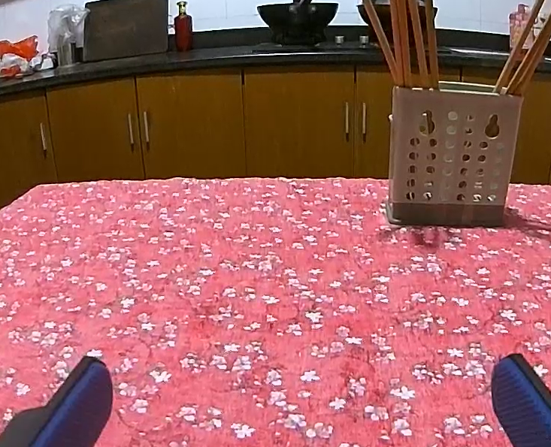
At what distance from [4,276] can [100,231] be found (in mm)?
125

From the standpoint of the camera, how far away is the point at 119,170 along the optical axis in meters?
1.669

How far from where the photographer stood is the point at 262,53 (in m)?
1.538

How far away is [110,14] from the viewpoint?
1925 millimetres

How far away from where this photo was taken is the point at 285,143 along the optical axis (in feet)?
5.296

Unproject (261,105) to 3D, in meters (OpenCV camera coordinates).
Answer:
(-0.052, -0.408, 1.563)

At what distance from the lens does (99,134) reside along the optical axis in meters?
1.616

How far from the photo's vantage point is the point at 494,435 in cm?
21.0

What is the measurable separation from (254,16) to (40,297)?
1.898 m

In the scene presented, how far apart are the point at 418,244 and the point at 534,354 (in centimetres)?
17.9

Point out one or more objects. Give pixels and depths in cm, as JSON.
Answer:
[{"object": "table", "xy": [229, 345], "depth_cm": 29.9}]

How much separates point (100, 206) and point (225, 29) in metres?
1.681

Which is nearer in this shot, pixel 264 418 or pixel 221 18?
pixel 264 418

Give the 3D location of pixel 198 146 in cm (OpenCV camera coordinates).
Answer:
(-27.5, -27.7, 162.5)

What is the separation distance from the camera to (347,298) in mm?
350

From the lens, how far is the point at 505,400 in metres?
0.098

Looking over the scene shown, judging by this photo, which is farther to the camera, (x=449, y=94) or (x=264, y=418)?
(x=449, y=94)

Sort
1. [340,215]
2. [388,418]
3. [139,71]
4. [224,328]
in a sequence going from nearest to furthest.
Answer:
[388,418]
[224,328]
[340,215]
[139,71]
